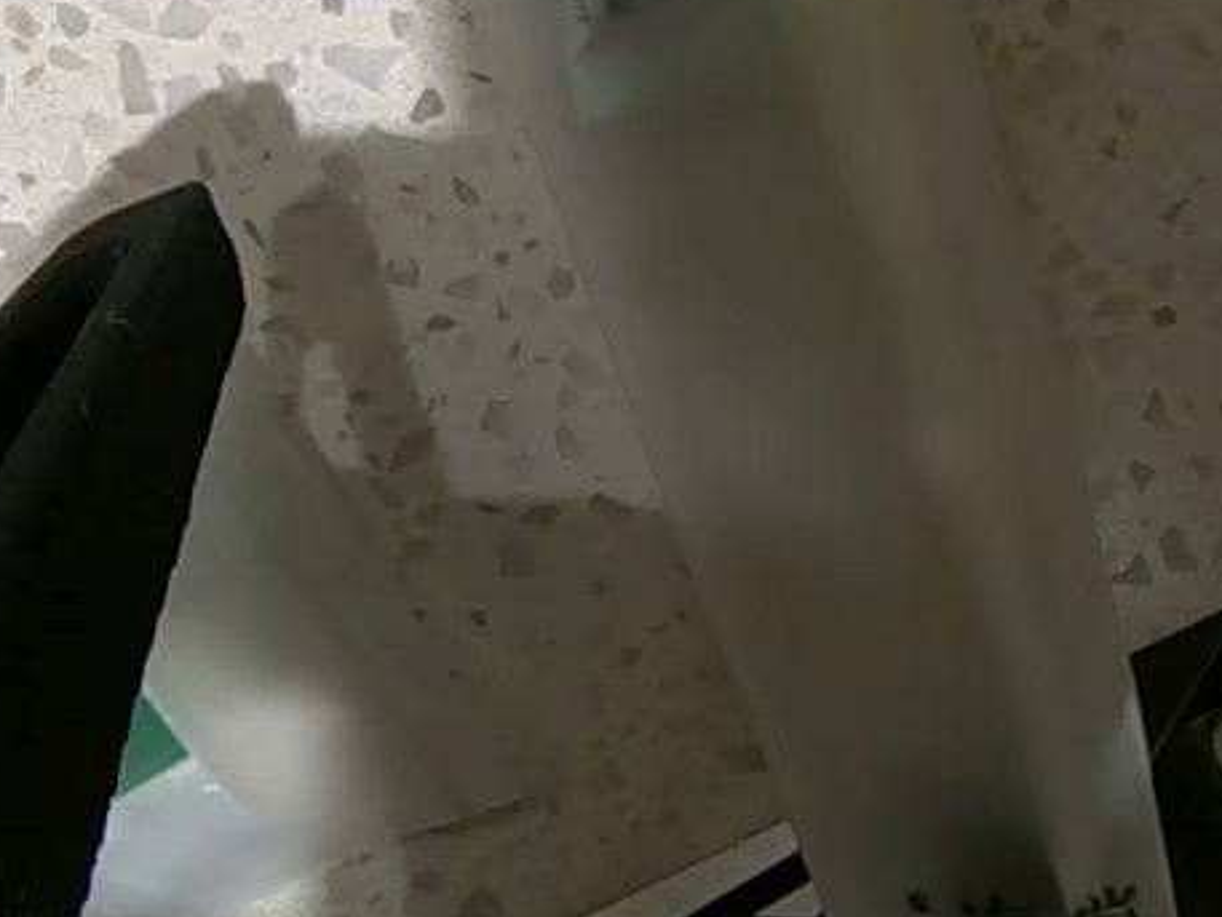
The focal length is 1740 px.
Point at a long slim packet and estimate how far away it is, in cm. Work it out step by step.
Location: (766, 244)
Edge pixels: (580, 267), (990, 118)
Apparent size = √((990 - 580)² + (267 - 118)²) = 436 px
Actual size ≈ 3.7 cm
Depth = focal length × actual size / apparent size = 1740 × 3.7 / 436 = 14.8 cm
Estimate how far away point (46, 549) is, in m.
0.090
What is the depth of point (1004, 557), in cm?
15.7
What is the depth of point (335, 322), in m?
0.157
